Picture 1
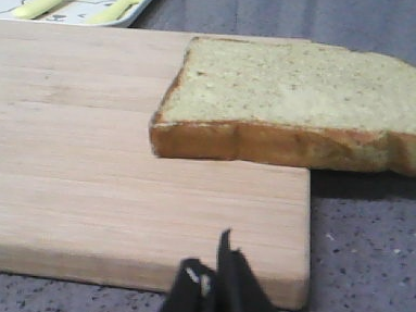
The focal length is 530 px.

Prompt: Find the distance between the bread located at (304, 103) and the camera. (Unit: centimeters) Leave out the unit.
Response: 26.0

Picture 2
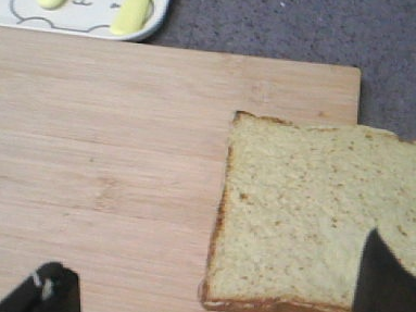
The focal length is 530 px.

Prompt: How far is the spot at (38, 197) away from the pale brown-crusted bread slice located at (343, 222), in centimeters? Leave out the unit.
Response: 17.7

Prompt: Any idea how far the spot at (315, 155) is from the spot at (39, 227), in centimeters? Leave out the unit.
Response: 16.5

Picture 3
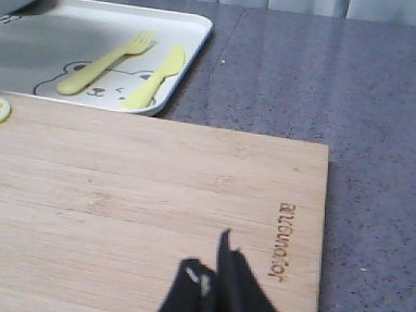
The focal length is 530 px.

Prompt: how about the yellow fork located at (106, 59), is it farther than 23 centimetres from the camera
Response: yes

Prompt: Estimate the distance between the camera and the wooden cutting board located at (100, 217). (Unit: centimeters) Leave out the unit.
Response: 33.2

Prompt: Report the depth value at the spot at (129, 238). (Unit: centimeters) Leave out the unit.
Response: 31.9

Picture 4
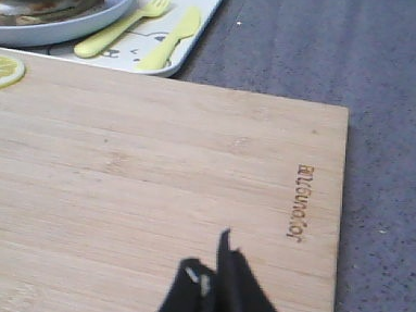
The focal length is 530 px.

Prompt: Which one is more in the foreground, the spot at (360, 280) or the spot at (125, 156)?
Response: spot at (360, 280)

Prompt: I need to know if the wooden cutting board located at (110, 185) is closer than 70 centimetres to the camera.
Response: yes

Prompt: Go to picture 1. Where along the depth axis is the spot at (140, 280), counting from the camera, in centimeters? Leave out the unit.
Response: 19.6

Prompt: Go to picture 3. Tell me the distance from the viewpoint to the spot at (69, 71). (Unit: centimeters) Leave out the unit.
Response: 53.7

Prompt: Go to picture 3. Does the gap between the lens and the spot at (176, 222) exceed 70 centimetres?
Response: no

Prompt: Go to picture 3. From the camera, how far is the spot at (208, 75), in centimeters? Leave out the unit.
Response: 55.6

